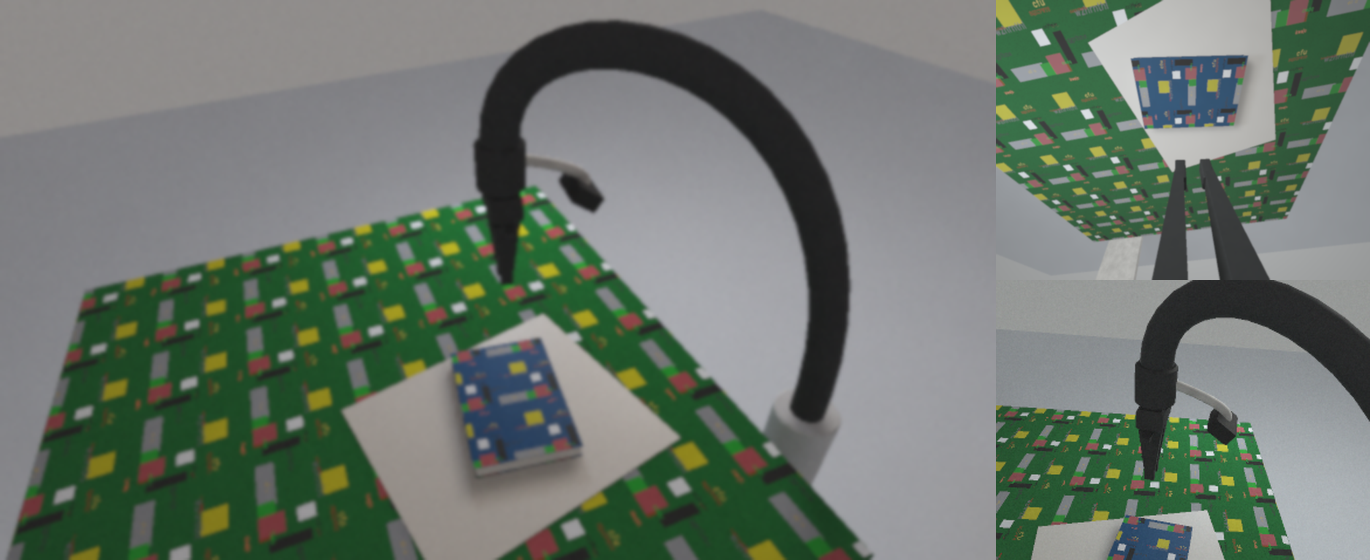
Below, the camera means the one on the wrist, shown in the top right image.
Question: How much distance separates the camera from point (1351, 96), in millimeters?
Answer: Somewhere near 1308 millimeters.

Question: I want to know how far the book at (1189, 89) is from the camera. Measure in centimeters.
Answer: Close to 30.7 centimeters.

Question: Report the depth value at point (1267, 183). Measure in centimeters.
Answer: Looks like 53.5 centimeters.

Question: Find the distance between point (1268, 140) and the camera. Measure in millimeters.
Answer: About 419 millimeters.

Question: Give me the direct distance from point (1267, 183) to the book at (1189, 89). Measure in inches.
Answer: 18.5 inches

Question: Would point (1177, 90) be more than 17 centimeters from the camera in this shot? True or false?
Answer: True.

